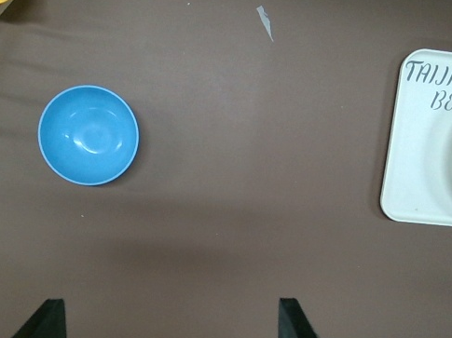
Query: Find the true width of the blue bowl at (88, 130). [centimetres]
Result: ~13 cm.
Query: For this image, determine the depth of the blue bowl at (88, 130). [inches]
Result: ~20 in.
